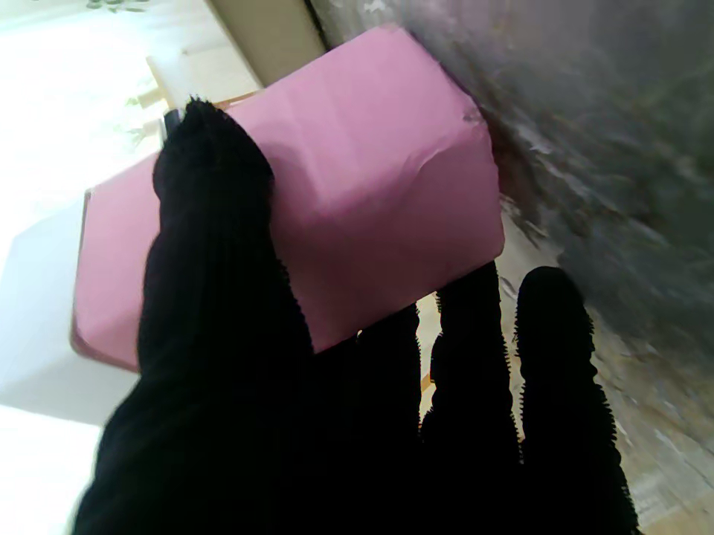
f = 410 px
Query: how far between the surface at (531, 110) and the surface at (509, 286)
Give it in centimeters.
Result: about 10.2 centimeters
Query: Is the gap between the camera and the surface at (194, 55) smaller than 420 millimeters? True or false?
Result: false
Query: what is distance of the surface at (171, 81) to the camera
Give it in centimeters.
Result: about 68.5 centimeters
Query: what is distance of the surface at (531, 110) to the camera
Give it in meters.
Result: about 0.083 meters
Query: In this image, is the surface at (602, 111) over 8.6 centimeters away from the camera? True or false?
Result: false
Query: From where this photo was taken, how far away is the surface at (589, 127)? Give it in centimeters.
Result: about 7.0 centimeters
